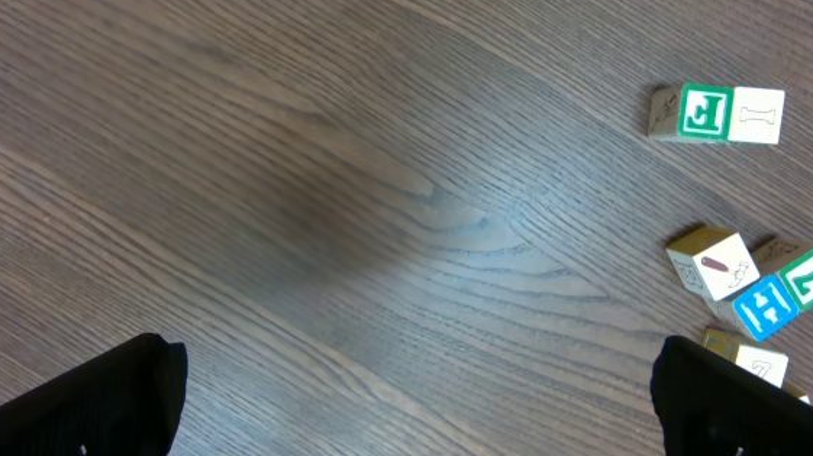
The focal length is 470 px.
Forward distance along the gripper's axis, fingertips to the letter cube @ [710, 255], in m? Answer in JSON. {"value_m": 0.157}
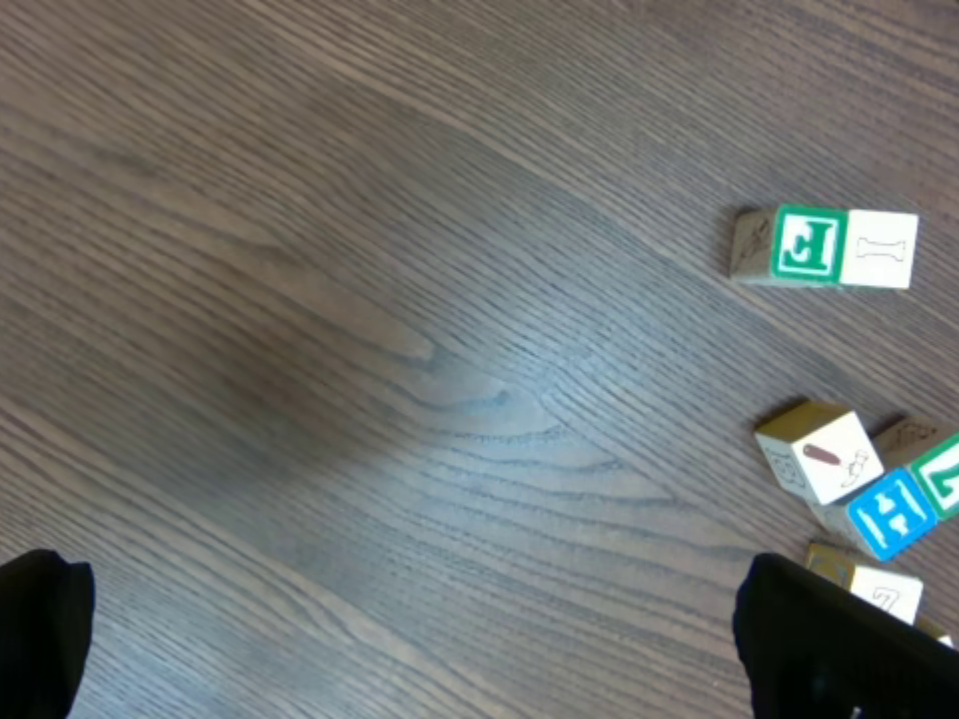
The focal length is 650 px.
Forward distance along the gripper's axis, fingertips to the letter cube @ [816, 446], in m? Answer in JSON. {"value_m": 0.156}
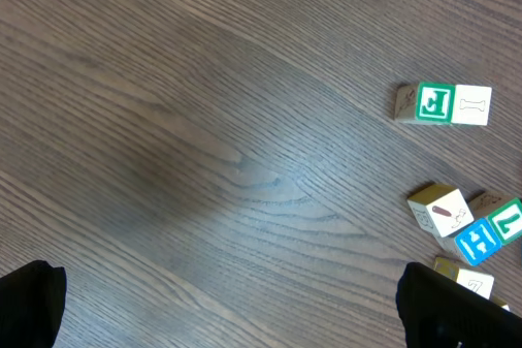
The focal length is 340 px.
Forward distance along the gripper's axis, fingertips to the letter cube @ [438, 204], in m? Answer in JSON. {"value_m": 0.157}
